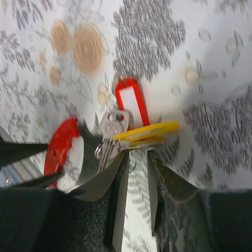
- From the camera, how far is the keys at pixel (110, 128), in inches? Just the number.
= 6.5
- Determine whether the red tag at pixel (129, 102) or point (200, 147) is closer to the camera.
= point (200, 147)
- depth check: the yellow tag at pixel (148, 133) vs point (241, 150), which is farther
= yellow tag at pixel (148, 133)
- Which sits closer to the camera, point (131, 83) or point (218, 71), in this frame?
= point (218, 71)
